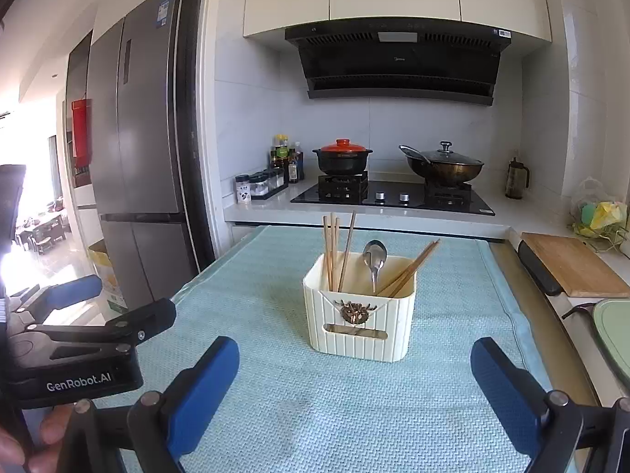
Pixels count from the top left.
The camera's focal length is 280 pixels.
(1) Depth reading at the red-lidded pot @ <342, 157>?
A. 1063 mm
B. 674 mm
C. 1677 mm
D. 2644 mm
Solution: A. 1063 mm
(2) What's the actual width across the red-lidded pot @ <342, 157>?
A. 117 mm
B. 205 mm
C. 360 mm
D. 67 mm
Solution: B. 205 mm
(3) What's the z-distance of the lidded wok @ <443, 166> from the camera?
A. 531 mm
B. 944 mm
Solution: B. 944 mm
